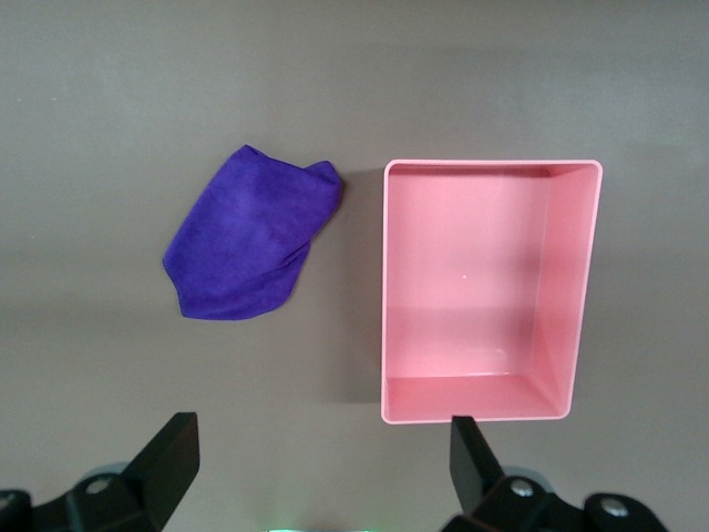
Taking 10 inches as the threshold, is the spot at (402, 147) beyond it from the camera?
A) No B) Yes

B

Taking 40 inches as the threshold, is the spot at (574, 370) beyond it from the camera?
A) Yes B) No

B

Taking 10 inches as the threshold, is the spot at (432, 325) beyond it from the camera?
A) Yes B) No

A

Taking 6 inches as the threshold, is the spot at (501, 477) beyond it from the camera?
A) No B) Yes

A

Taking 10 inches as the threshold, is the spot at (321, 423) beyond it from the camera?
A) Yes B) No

A

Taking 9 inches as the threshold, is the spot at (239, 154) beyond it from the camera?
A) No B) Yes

B

